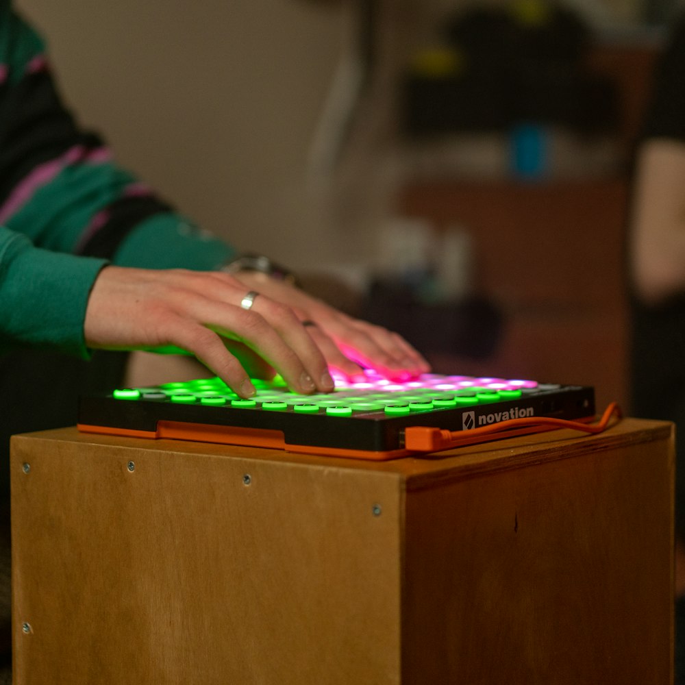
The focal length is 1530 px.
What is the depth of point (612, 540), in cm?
92.4
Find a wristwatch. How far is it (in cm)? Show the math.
Position in the image: (259, 267)
Edges: (227, 262), (294, 275)
Size in pixels = sqrt((294 - 227)**2 + (275 - 262)**2) = 68 px
Actual size ~ 5.2 cm
Depth = focal length * actual size / size in pixels = 1530 * 5.2 / 68 = 117.0 cm
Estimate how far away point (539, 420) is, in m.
0.912
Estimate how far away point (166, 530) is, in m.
0.875
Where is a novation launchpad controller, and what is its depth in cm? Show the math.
Position in the image: (338, 412)
Edges: (79, 416), (592, 408)
Size in pixels = sqrt((592 - 79)**2 + (416 - 408)**2) = 513 px
Actual size ~ 29.9 cm
Depth = focal length * actual size / size in pixels = 1530 * 29.9 / 513 = 89.2 cm
